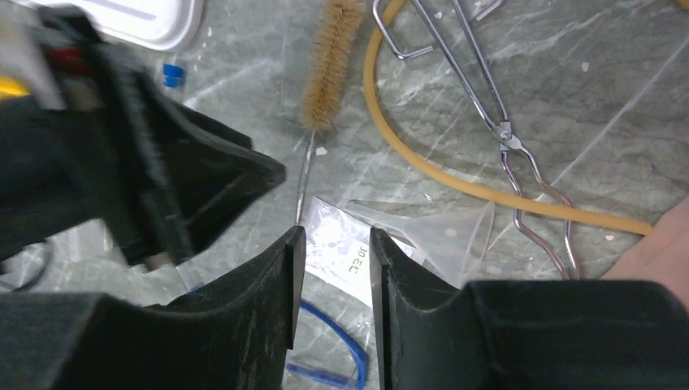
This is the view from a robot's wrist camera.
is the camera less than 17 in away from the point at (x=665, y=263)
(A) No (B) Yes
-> B
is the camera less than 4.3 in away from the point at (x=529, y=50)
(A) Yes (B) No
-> B
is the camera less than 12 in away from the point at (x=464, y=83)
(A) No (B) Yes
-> B
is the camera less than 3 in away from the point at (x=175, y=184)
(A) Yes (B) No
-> B
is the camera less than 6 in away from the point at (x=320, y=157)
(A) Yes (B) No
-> B
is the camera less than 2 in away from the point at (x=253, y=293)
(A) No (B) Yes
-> A
